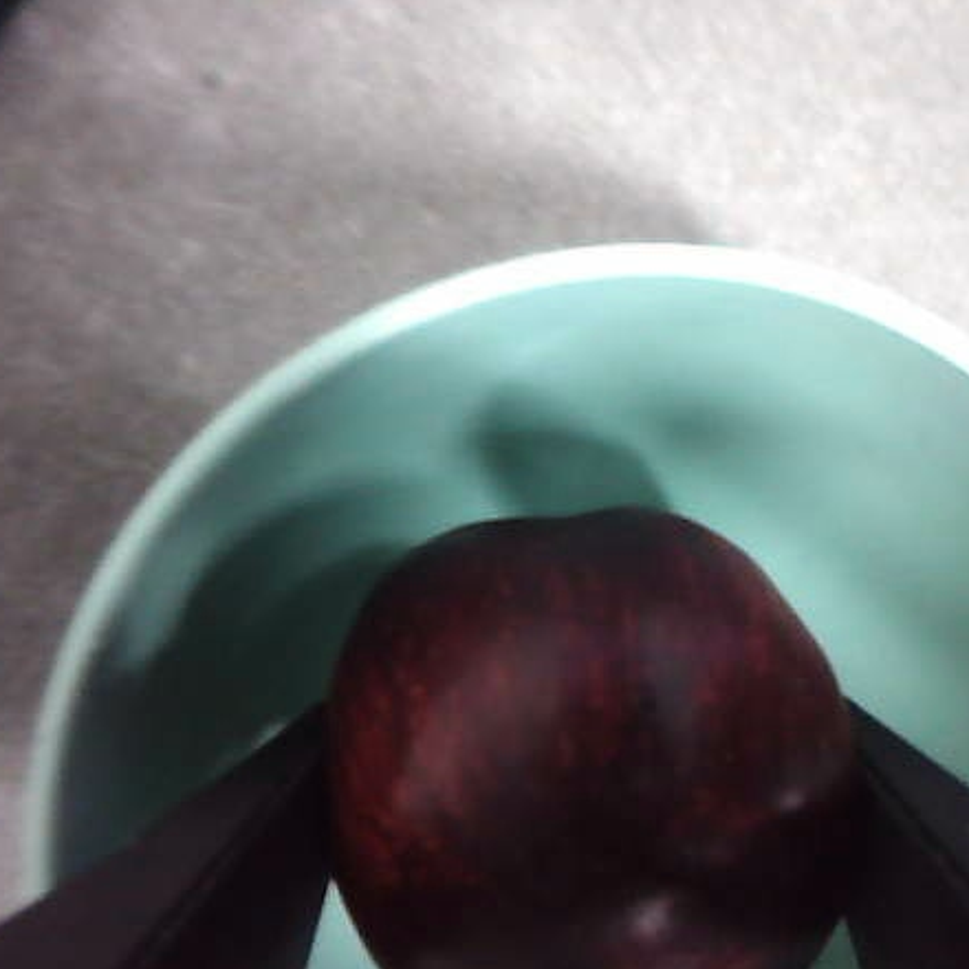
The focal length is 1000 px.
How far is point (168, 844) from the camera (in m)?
0.088
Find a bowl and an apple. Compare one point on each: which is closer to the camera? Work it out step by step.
Bowl: pixel (967, 560), depth ~ 12.8 cm
Apple: pixel (595, 782), depth ~ 9.2 cm
Depths: 9.2 < 12.8
Answer: apple
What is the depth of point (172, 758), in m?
0.117
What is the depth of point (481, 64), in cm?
15.4
